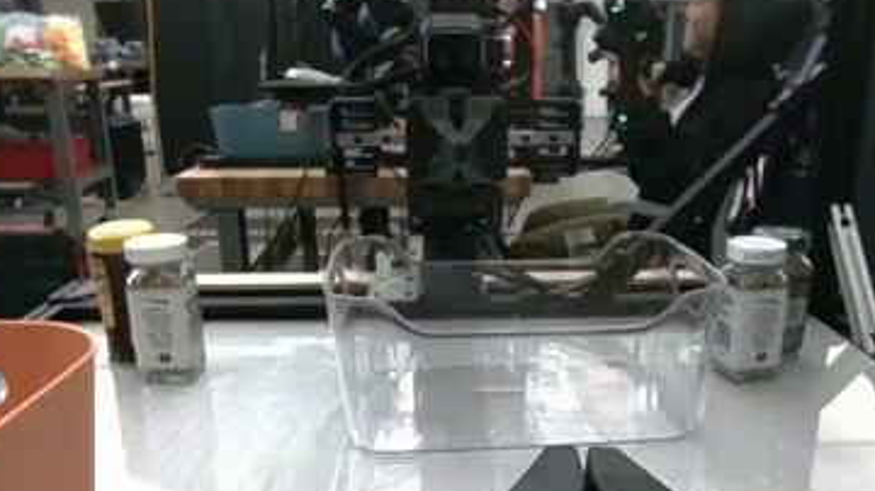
the jar seen at x=161, y=283 est. width (millimetres)	49
length (the jar seen at x=161, y=283) (millimetres)	111
distance from camera to the jar seen at x=161, y=283 (millimetres)	577
